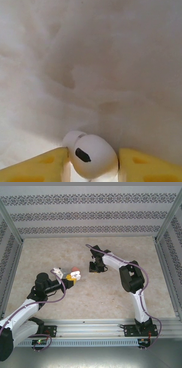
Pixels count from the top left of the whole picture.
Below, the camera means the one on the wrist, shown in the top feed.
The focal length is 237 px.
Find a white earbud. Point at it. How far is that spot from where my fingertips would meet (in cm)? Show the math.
Where the fingertips would meet: pixel (94, 159), depth ≈ 9.3 cm
White earbud: pixel (92, 157), depth ≈ 8.3 cm
Forward = object depth - fingertip depth = 8.3 - 9.3 = -1.0 cm
Right of the fingertips ≈ -0.1 cm
Down from the fingertips ≈ -0.5 cm
Total distance = √(forward² + right² + down²) = √((-1.0)² + (-0.1)² + (-0.5)²) = 1.1 cm
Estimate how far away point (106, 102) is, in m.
0.088
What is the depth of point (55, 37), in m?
0.086
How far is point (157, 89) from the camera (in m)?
0.081
